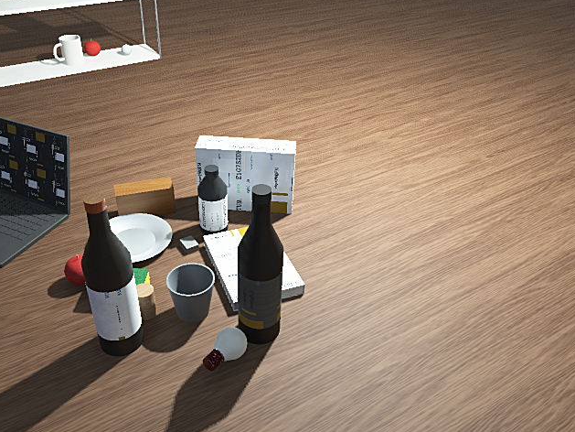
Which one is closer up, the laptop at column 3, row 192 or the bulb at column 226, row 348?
bulb

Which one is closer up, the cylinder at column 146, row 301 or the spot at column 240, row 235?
cylinder at column 146, row 301

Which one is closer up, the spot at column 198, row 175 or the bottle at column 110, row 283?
bottle at column 110, row 283

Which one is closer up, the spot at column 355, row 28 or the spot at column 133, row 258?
spot at column 133, row 258

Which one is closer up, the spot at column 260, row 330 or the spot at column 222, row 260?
spot at column 260, row 330

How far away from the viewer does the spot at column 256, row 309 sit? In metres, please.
0.896

